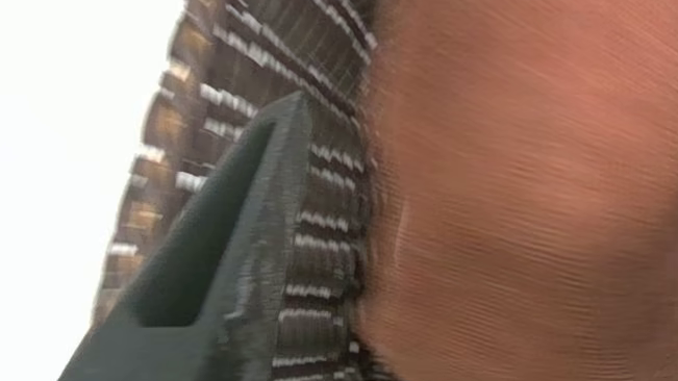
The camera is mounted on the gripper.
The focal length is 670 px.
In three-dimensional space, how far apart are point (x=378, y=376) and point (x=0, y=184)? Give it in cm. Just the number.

20.5

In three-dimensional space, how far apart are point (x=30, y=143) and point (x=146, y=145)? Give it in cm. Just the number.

18.9

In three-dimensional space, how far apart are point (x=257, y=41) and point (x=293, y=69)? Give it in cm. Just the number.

1.6

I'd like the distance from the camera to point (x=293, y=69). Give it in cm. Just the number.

20.1

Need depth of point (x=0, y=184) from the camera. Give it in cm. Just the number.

33.9

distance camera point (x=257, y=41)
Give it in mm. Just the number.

188

